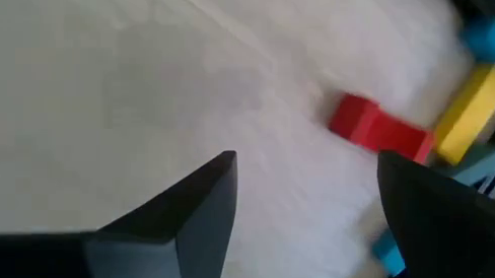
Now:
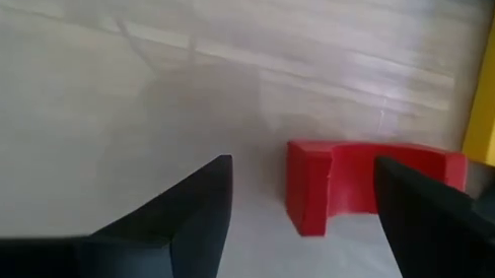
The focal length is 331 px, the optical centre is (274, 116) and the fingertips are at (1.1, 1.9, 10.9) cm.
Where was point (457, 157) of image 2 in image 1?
[433, 135]
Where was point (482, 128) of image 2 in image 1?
[444, 129]
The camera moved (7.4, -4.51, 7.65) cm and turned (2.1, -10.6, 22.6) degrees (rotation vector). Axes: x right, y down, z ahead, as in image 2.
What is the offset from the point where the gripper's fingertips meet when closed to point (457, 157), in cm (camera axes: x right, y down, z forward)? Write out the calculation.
In image 1: (433, 135)
Lens distortion: small
Without the rotation = (433, 135) rotated by (-2.1, 10.6, -22.6) degrees = (512, 67)
Disparity in y = 67 - 157 = -90 px
Pixels from centre = 67 - 116 = -49 px
Depth = (focal length * move down - pixels from centre * move ahead) / disparity = (331 * (-4.51) - (-49) * 7.65) / (-90) = (-1492.81 - (-374.85)) / (-90) = -1117.96 / (-90) = 12.4 cm
Right of the camera = (x - centre x) * depth / focal length = (457 - 274) * 12.4 / 331 = 6.9 cm
Down from the camera = (y - centre y) * depth / focal length = (157 - 116) * 12.4 / 331 = 1.5 cm
From the fingertips = (right, down, depth) - fingertips = (6.9, 1.5, 12.4) - (1.1, 1.9, 10.9) = (5.8, -0.4, 1.5) cm
Between the fingers? no
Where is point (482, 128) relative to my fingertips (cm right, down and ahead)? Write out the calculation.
In image 1: (444, 129)
Lens distortion: small
Without the rotation = (444, 129) rotated by (-2.1, 10.6, -22.6) degrees = (522, 56)
Disparity in y = 56 - 128 = -72 px
Pixels from centre = 56 - 116 = -60 px
Depth = (focal length * move down - pixels from centre * move ahead) / disparity = (331 * (-4.51) - (-60) * 7.65) / (-72) = (-1492.81 - (-459)) / (-72) = -1033.81 / (-72) = 14.4 cm
Right of the camera = (x - centre x) * depth / focal length = (482 - 274) * 14.4 / 331 = 9.0 cm
Down from the camera = (y - centre y) * depth / focal length = (128 - 116) * 14.4 / 331 = 0.5 cm
From the fingertips = (right, down, depth) - fingertips = (9.0, 0.5, 14.4) - (1.1, 1.9, 10.9) = (7.9, -1.4, 3.5) cm
Between the fingers? no
